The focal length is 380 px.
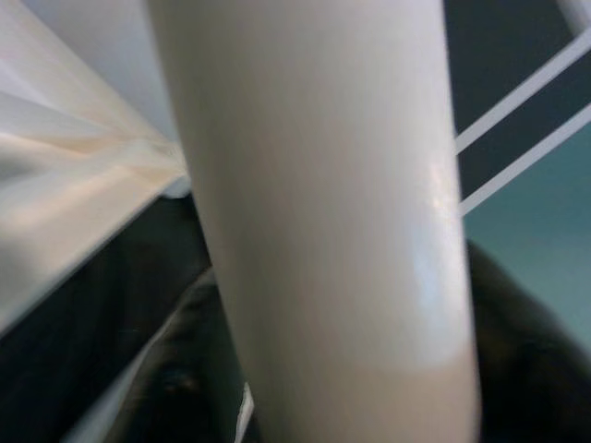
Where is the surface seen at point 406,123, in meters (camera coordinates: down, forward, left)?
(-0.013, 0.054, -0.016)

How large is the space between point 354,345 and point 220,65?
0.149 ft

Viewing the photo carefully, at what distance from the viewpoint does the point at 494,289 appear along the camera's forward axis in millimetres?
62

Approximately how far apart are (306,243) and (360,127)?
0.71 inches

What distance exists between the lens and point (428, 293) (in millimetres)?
54

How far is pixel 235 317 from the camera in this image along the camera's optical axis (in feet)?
0.200

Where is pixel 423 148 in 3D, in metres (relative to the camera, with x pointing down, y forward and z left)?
(-0.010, 0.055, -0.018)

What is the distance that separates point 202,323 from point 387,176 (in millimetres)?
41

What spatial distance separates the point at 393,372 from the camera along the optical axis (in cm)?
5.4

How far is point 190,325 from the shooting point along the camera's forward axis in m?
0.066

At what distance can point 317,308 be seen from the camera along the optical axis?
55mm

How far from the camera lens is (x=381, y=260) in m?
0.053

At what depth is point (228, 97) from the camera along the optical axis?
0.056 m

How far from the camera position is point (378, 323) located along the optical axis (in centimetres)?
5.3

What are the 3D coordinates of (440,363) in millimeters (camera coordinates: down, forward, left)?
(21, 55, -21)

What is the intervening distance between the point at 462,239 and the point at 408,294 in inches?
0.56

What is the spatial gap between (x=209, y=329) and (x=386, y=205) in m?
0.038

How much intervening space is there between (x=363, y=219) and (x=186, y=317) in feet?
0.122
